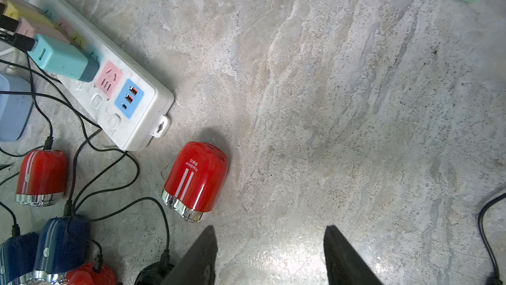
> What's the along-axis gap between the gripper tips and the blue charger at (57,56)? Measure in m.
That'd be 0.150 m.
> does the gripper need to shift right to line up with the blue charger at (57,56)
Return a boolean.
false
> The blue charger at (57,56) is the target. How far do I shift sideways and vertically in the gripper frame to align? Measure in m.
Go 0.223 m to the left and 0.056 m up.
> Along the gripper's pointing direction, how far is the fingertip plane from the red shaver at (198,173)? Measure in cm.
I'd say 8.7 cm.
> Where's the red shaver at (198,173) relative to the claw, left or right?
Should be left.
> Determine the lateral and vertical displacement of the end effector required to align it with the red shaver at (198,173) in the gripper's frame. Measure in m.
To line the gripper up with the red shaver at (198,173) in its own frame, it should move 0.067 m to the left and 0.035 m down.
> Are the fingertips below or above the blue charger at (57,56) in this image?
The fingertips appear below the blue charger at (57,56) in the image.
